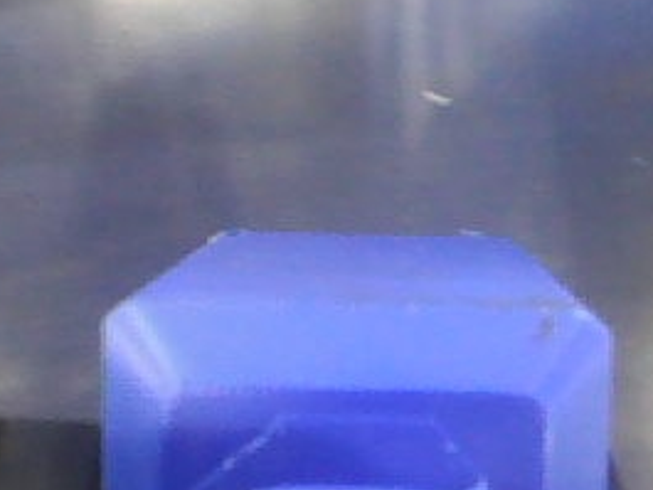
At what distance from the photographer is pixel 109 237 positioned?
0.372 metres

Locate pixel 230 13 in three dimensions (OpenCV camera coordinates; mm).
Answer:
(-35, -83, 439)

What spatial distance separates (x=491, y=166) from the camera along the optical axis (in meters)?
0.417

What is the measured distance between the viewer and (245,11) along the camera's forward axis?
0.441 metres

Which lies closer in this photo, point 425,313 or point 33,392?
point 425,313

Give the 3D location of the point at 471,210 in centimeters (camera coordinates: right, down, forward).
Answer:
(4.8, -1.2, 40.5)

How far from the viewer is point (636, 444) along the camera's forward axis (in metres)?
0.349

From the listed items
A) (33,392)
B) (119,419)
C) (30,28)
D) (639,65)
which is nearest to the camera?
(119,419)

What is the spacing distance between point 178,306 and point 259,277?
0.047ft

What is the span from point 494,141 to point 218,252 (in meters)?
0.305

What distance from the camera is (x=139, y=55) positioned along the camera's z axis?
0.419 meters

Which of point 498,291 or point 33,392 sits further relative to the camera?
point 33,392

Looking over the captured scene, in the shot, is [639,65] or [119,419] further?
[639,65]

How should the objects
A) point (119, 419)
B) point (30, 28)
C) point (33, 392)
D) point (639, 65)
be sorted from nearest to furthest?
point (119, 419) → point (33, 392) → point (30, 28) → point (639, 65)

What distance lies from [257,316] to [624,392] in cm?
29.0

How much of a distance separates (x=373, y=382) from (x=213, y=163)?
312mm

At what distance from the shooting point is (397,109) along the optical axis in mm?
426

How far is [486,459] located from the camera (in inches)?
3.55

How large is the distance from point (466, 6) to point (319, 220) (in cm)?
12.3

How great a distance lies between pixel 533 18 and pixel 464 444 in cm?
39.5

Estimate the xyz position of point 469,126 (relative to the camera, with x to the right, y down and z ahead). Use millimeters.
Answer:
(50, -42, 427)

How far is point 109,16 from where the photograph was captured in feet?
1.402

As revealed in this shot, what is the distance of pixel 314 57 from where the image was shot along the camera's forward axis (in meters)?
0.434
